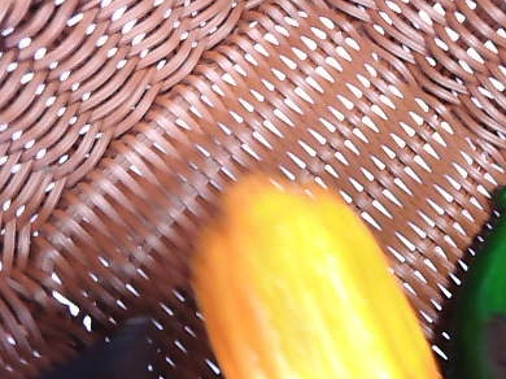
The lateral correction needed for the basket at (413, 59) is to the right.
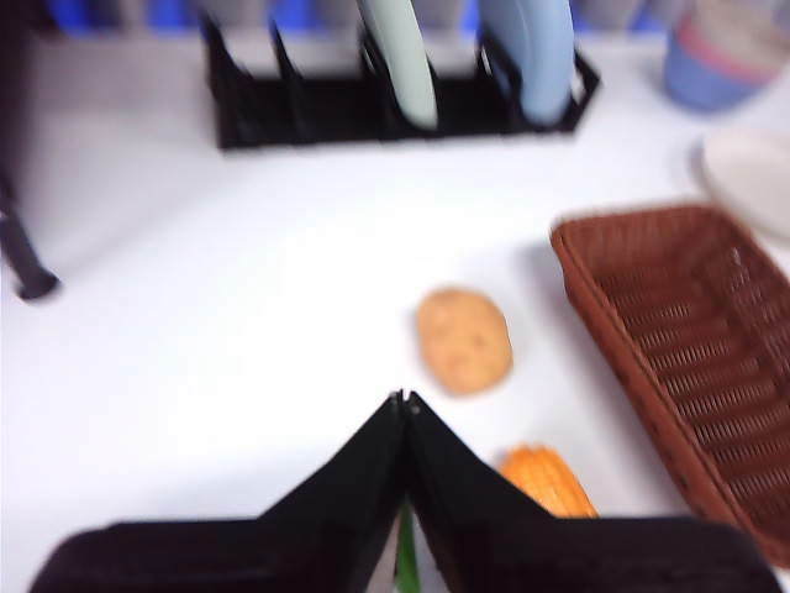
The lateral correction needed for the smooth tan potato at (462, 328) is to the right.
